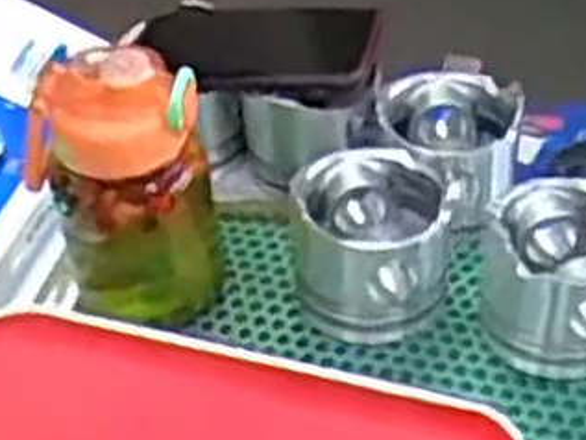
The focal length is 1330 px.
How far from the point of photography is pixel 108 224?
0.744 m

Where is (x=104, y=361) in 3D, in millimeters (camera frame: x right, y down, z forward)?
(-38, 28, 270)

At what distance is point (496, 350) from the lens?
0.773 meters

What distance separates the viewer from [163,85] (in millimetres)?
716

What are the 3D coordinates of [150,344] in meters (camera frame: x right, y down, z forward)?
(-0.029, 0.025, 0.272)

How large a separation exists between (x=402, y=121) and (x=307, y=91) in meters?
0.082

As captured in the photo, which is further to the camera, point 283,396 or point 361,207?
point 361,207

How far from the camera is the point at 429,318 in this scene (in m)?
0.797

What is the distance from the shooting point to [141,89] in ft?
2.340

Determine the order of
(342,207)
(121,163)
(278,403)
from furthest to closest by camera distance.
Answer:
(342,207)
(121,163)
(278,403)

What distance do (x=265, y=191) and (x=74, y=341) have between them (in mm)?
634

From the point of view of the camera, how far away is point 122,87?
28.00 inches

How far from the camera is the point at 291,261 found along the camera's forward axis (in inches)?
32.92

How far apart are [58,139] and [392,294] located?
0.688 feet

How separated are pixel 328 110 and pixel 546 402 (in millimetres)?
233

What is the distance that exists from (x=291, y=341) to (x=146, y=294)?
0.297 feet

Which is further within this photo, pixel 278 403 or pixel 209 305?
pixel 209 305

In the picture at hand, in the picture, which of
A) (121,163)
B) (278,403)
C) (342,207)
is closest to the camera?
(278,403)

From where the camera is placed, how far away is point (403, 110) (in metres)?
0.888

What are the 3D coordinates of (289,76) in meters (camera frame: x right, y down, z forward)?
(-0.002, -0.091, 0.851)

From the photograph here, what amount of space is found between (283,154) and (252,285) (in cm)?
9.8

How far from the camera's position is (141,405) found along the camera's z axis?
10.33 inches

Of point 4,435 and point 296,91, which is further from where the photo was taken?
point 296,91
